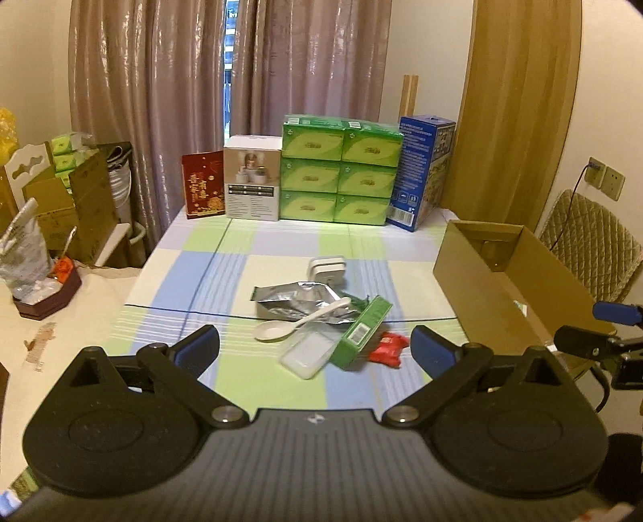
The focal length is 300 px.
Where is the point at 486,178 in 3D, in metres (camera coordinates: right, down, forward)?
(0.544, -0.244, 0.823)

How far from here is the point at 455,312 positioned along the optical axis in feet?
1.63

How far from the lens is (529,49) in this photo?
0.57 meters

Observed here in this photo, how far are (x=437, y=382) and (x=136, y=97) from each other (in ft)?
5.60

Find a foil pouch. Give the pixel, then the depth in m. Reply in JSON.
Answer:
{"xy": [297, 299], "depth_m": 0.453}

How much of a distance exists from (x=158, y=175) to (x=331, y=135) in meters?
1.28

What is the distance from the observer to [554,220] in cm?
78.9

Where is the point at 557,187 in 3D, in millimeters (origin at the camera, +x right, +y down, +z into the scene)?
(902, -253, 829)

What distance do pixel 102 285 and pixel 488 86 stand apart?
1.36 meters

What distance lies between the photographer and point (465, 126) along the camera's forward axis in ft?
2.38

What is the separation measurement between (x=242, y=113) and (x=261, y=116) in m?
0.11

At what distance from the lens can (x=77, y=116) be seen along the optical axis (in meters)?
1.21

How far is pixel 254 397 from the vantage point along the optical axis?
34.6cm

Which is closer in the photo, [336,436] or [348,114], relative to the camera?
[336,436]

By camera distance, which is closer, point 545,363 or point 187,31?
point 545,363

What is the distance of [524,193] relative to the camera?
0.87 m

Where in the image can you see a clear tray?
[308, 355]

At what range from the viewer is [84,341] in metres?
0.63

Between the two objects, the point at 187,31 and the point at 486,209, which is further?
the point at 187,31

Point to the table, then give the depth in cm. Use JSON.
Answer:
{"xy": [281, 386], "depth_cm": 36.5}
